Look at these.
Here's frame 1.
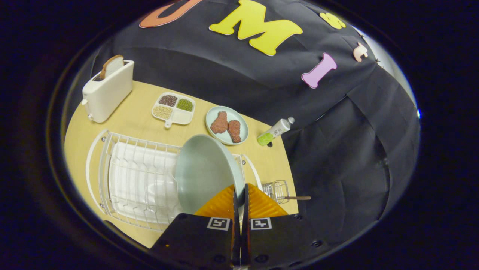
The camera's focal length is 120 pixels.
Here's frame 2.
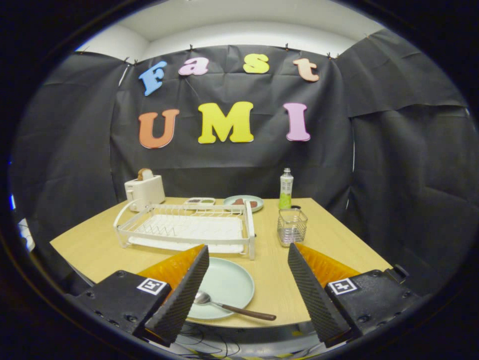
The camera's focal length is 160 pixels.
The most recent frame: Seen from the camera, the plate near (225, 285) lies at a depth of 26.4 centimeters.
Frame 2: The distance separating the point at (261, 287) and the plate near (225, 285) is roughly 7.5 centimeters.
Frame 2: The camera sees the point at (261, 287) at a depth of 25.8 centimeters.
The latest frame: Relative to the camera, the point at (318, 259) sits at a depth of 9.9 centimeters.
